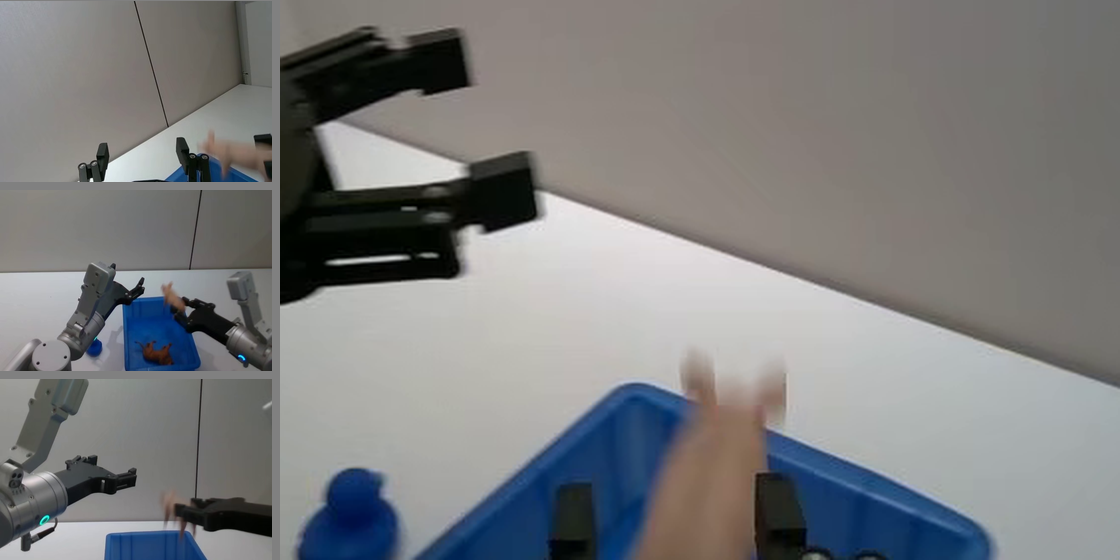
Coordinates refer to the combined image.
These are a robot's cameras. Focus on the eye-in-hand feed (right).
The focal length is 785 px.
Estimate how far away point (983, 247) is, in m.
0.50
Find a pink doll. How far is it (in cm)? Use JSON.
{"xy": [697, 527], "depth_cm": 16.4}
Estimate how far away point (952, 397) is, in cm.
47.2
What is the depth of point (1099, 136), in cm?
42.7
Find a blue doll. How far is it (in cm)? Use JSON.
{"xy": [348, 523], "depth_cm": 37.1}
